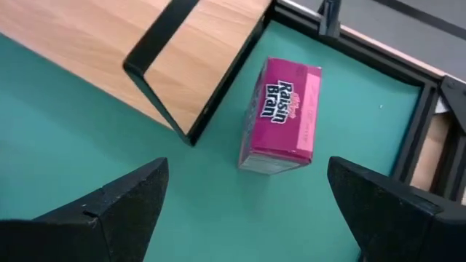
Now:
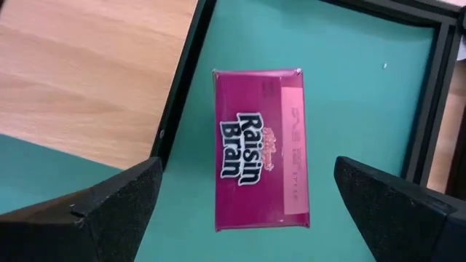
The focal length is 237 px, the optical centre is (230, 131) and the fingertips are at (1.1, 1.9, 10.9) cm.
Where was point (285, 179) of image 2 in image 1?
[301, 125]
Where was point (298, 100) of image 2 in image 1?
[316, 82]
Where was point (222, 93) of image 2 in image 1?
[271, 68]
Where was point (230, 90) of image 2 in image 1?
[276, 67]
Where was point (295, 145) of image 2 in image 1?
[310, 107]
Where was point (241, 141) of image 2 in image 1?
[278, 96]
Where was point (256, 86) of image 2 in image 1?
[293, 68]
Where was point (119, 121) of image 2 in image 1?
[177, 93]
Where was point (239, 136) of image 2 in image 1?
[277, 93]
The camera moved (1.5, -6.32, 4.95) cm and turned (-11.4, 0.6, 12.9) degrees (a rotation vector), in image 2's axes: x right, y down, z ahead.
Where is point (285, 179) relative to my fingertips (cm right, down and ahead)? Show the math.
Match in image 1: (301, 125)
Lens distortion: small
Corrected for the turn = (301, 125) rotated by (11.4, -0.6, -12.9) degrees = (292, 61)
Disparity in y = 61 - 179 = -118 px
Pixels from centre = 61 - 131 = -70 px
Depth = (focal length * move down - pixels from centre * move ahead) / disparity = (237 * (-6.32) - (-70) * 4.95) / (-118) = (-1497.84 - (-346.5)) / (-118) = -1151.34 / (-118) = 9.8 cm
Right of the camera = (x - centre x) * depth / focal length = (285 - 230) * 9.8 / 237 = 2.3 cm
Down from the camera = (y - centre y) * depth / focal length = (179 - 131) * 9.8 / 237 = 2.0 cm
Offset = (right, down, depth) - fingertips = (2.3, 2.0, 9.8) - (1.1, 1.9, 10.9) = (1.2, 0.1, -1.1) cm
Would the fingertips close on that exact spot? yes
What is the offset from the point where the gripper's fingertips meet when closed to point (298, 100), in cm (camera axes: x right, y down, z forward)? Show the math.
Match in image 1: (316, 82)
Lens distortion: small
Corrected for the turn = (316, 82) rotated by (11.4, -0.6, -12.9) degrees = (300, 11)
Disparity in y = 11 - 100 = -89 px
Pixels from centre = 11 - 131 = -120 px
Depth = (focal length * move down - pixels from centre * move ahead) / disparity = (237 * (-6.32) - (-120) * 4.95) / (-89) = (-1497.84 - (-594)) / (-89) = -903.84 / (-89) = 10.2 cm
Right of the camera = (x - centre x) * depth / focal length = (298 - 230) * 10.2 / 237 = 2.9 cm
Down from the camera = (y - centre y) * depth / focal length = (100 - 131) * 10.2 / 237 = -1.3 cm
Offset = (right, down, depth) - fingertips = (2.9, -1.3, 10.2) - (1.1, 1.9, 10.9) = (1.8, -3.2, -0.7) cm
Would the fingertips close on that exact spot? no
